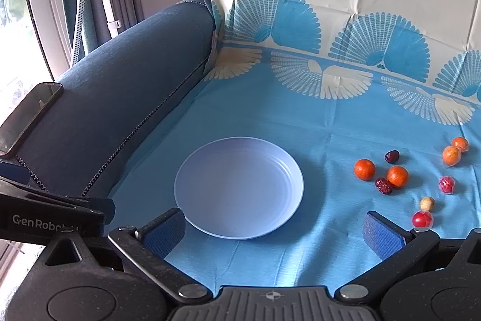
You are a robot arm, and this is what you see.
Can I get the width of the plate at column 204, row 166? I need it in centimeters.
19.0
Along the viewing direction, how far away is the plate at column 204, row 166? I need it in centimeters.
42.4
